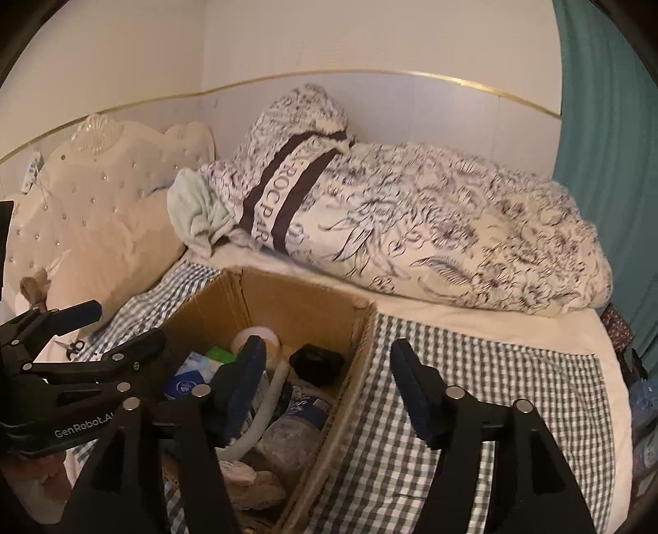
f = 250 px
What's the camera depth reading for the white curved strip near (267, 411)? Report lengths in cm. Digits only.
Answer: 28.8
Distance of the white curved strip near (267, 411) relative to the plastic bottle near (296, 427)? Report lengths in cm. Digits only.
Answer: 7.9
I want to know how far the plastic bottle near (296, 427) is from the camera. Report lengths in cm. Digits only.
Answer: 22.6
